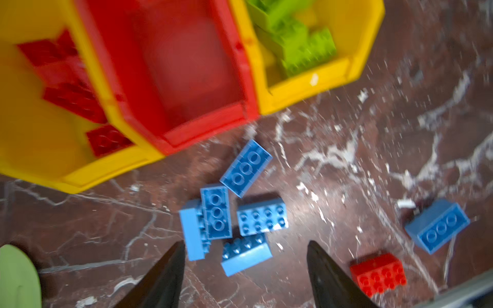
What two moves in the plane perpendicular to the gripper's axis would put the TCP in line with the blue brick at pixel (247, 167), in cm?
right: 0.5 cm; down: 2.5 cm
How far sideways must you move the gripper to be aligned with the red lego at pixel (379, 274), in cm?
right: 18.7 cm
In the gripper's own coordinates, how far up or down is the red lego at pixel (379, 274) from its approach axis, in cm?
down: 16.0 cm
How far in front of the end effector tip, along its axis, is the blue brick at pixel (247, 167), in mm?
127 mm
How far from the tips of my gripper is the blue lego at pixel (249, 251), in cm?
14.0 cm
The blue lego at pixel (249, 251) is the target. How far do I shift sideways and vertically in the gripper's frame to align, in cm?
right: 0.6 cm; down: 11.4 cm
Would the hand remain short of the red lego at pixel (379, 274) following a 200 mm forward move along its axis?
no
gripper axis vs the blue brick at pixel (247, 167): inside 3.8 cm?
yes
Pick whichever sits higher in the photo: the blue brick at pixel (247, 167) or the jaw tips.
the blue brick at pixel (247, 167)
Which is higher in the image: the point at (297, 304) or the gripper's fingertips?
the gripper's fingertips
